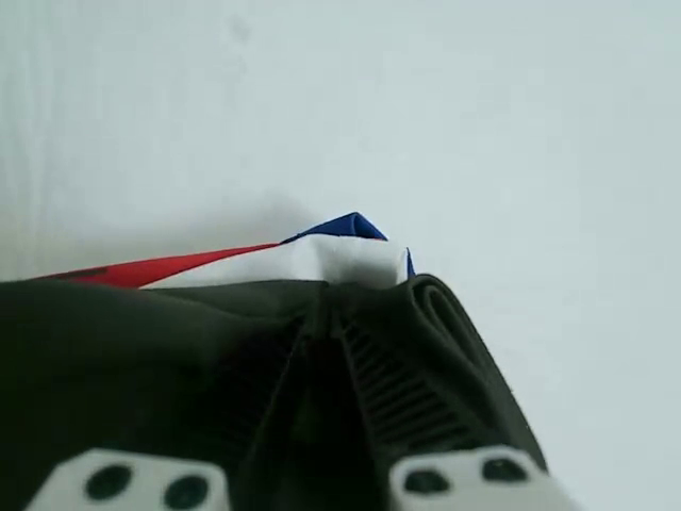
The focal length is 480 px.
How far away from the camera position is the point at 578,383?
0.177 metres

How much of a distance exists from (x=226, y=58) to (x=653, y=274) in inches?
7.19

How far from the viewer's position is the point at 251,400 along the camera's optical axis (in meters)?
0.095

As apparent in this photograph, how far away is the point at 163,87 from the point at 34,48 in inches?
1.70

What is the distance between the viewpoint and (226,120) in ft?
0.554

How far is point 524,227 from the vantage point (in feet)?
0.601

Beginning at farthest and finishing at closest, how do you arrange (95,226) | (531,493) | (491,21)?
(491,21) > (95,226) > (531,493)

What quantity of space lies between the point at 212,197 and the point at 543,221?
0.404 ft

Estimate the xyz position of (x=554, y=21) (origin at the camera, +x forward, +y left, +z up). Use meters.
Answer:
(0.200, -0.085, 0.097)

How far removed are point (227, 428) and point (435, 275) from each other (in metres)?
0.103

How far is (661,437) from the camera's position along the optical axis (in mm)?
180

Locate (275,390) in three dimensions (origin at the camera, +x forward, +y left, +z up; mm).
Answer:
(98, 15, -27)

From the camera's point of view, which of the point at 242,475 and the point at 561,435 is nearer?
the point at 242,475

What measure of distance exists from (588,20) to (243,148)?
15.5 cm

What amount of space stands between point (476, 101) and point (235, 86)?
9.2cm

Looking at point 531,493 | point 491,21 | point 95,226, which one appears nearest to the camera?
point 531,493

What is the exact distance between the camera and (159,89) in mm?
166

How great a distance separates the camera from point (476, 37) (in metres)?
0.193

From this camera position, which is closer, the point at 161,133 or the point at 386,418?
the point at 386,418

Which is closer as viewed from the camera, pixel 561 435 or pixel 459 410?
pixel 459 410

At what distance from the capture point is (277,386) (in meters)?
0.099

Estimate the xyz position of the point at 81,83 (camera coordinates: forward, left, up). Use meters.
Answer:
(0.161, 0.090, 0.058)

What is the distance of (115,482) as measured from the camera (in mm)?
72
